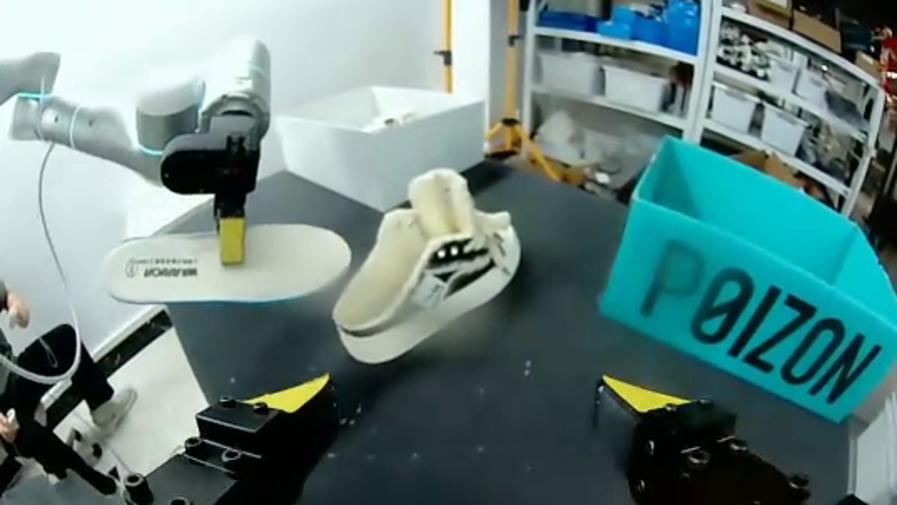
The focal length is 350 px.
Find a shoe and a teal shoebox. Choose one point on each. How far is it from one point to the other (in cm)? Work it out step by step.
Shoe: pixel (443, 256), depth ≈ 35.2 cm
Teal shoebox: pixel (737, 270), depth ≈ 26.4 cm
Gap across the image ≈ 27.9 cm
Depth gap = 35.2 - 26.4 = 8.8 cm
Straight-line distance = √(gap across the image² + depth gap²) = √(27.9² + 8.8²) = 29.3 cm
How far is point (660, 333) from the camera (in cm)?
35.6
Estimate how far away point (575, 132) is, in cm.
238.6
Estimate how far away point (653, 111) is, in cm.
182.7
